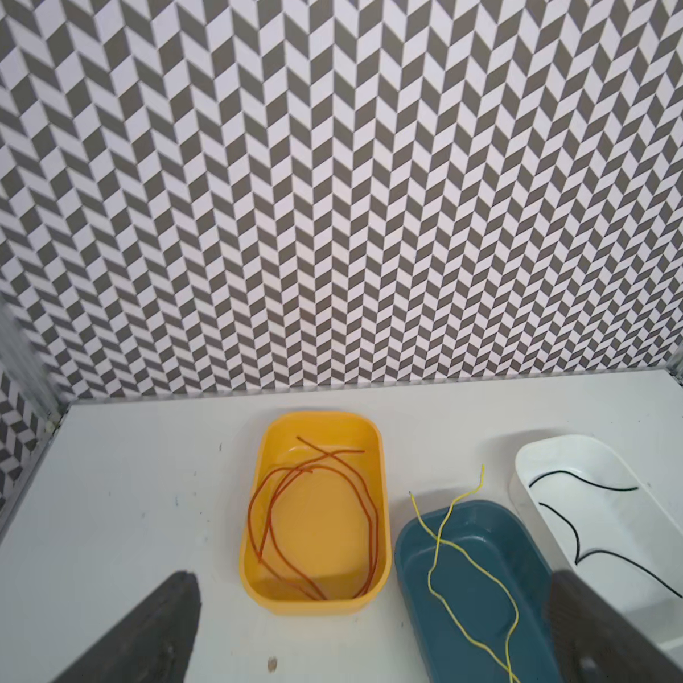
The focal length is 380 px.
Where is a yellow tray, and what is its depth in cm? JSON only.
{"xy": [311, 604], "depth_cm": 40.7}
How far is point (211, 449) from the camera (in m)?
0.603
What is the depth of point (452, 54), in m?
0.425
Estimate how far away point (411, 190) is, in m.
0.513
